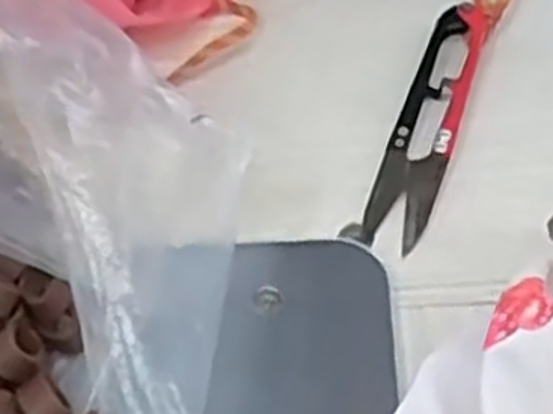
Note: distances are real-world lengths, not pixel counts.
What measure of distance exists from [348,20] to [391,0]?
0.062 ft

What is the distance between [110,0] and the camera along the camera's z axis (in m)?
0.376

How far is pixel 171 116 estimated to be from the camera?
32.8cm

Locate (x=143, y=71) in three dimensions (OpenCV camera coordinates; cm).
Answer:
(-4.3, -4.4, 34.1)

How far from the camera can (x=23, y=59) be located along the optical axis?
31.5 centimetres

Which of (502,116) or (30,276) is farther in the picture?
(502,116)

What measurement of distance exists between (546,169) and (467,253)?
0.143 feet

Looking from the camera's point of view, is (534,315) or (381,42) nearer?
(534,315)

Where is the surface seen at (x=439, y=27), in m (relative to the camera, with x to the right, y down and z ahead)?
(0.060, -0.066, 0.386)

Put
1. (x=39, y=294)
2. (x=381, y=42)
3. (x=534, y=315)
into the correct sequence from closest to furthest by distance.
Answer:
(x=534, y=315) → (x=39, y=294) → (x=381, y=42)

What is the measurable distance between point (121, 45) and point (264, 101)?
61 mm

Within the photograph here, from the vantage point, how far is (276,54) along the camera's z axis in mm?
399

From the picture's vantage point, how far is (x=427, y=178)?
351 mm

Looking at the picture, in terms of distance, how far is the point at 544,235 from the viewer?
340 millimetres

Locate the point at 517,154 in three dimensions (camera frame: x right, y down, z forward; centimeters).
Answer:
(8.3, -1.8, 36.3)

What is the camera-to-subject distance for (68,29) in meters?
0.347

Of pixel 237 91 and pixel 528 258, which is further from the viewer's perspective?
pixel 237 91

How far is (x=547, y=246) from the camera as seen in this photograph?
13.31 inches

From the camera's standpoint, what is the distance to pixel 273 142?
37.2cm

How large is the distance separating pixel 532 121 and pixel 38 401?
195 millimetres

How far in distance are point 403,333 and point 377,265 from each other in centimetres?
2.5

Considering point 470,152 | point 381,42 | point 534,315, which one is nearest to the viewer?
point 534,315
